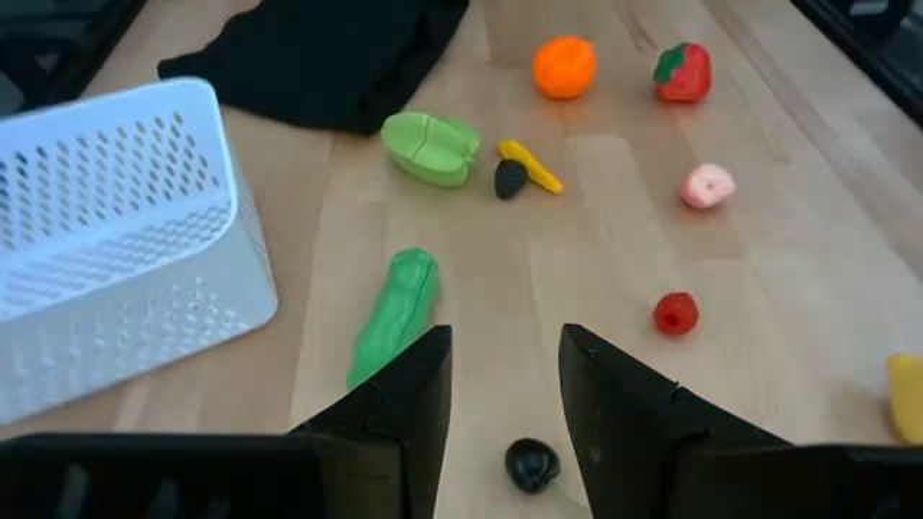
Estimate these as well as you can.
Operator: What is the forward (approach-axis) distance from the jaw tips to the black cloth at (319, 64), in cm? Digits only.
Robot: 35.1
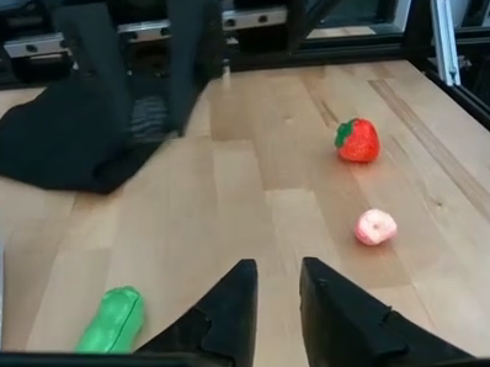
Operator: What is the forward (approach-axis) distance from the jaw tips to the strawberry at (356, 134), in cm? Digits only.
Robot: 30.8
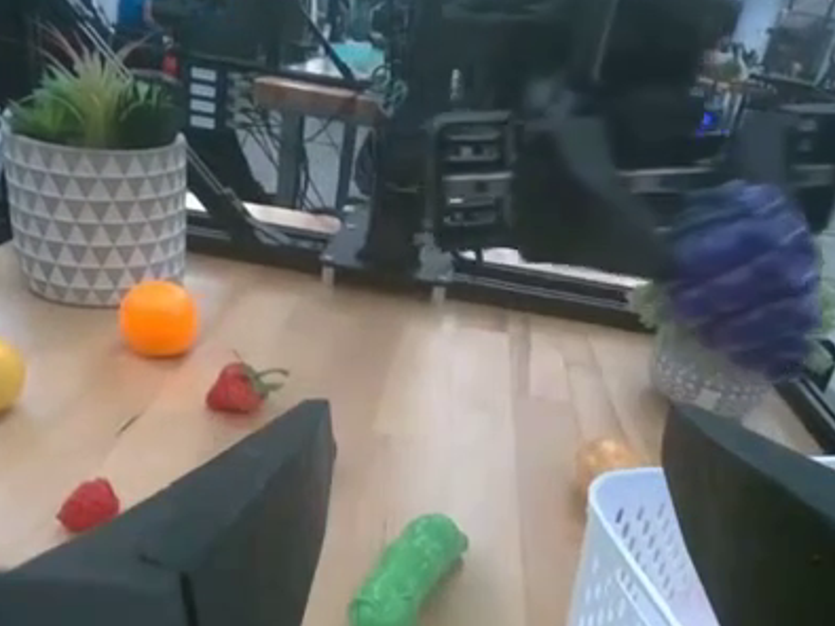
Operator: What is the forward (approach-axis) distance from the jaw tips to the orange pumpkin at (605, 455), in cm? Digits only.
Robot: 26.6
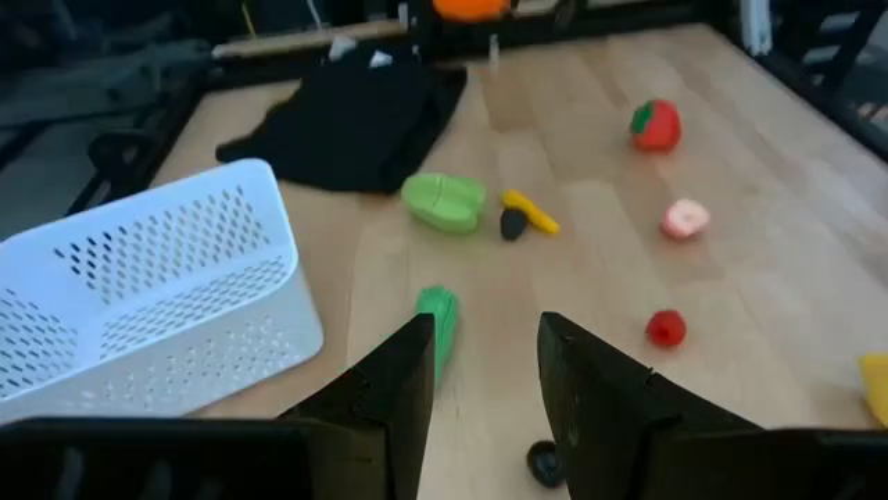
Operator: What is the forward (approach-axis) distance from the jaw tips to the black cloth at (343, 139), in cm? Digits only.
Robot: 39.4
